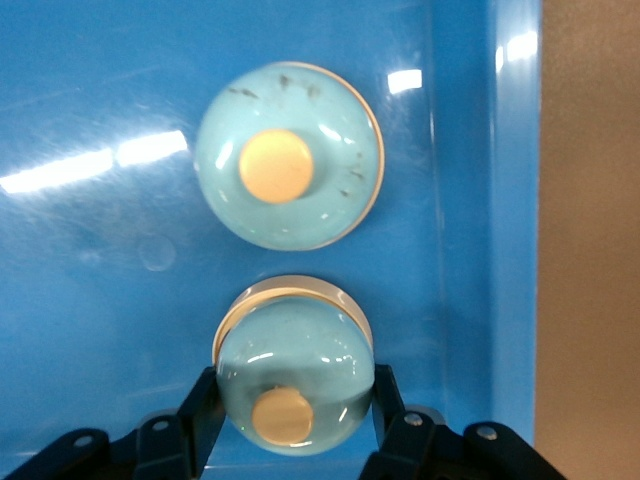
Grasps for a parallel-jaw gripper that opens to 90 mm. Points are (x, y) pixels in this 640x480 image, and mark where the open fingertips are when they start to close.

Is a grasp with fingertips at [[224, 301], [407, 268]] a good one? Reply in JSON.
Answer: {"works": false, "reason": "misses"}

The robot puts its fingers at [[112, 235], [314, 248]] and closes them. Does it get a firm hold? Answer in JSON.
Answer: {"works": false, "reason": "finger_hits_object"}

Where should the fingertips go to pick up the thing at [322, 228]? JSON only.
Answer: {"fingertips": [[245, 44], [333, 267]]}

